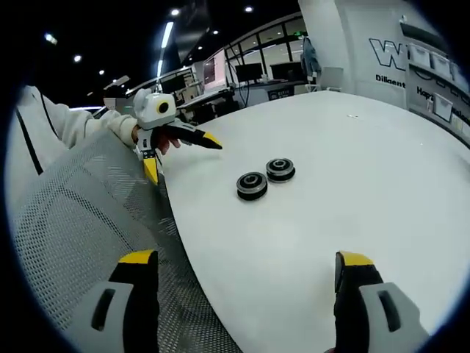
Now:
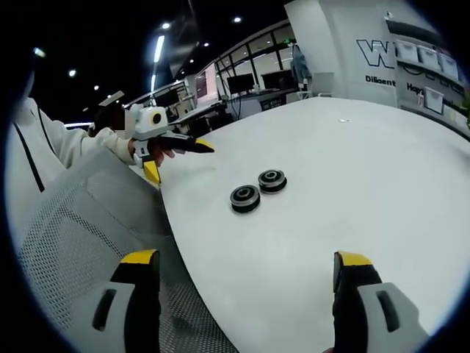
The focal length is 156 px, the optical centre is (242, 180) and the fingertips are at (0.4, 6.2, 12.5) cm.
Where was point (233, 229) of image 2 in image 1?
[237, 218]
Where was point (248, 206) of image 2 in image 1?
[254, 194]
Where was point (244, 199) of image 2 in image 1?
[251, 186]
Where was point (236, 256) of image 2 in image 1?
[239, 247]
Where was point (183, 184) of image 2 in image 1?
[188, 170]
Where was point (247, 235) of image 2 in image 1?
[252, 225]
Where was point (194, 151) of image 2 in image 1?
[201, 145]
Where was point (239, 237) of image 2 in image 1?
[242, 226]
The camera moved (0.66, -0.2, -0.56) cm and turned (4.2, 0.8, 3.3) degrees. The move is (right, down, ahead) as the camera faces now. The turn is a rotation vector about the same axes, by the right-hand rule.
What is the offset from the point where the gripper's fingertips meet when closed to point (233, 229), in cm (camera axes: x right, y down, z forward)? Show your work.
Match in image 1: (237, 218)
Lens distortion: small
With the camera's turn undone = (237, 218) rotated by (-4.2, -0.8, -3.3) degrees = (237, 231)
Parallax in x = 237 - 233 = 4 px, too small to triangulate
Depth by eye ≈ 19.4 cm
Right of the camera ≈ -1.2 cm
Down from the camera ≈ 6.4 cm
Offset = (right, down, depth) - fingertips = (-1.2, 6.4, 19.4) - (0.4, 6.2, 12.5) = (-1.6, 0.2, 6.9) cm
Is that point where the fingertips would close? no
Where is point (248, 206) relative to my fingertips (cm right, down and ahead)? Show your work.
Match in image 1: (254, 194)
Lens distortion: small
With the camera's turn undone = (254, 194) rotated by (-4.2, -0.8, -3.3) degrees = (253, 205)
Parallax in x = 253 - 248 = 5 px, too small to triangulate
Depth by eye ≈ 20.6 cm
Right of the camera = (x - centre x) * depth / focal length = (248 - 242) * 20.6 / 156 = 0.8 cm
Down from the camera = (y - centre y) * depth / focal length = (206 - 180) * 20.6 / 156 = 3.4 cm
Offset = (right, down, depth) - fingertips = (0.8, 3.4, 20.6) - (0.4, 6.2, 12.5) = (0.4, -2.8, 8.1) cm
Is that point where the fingertips would close? no
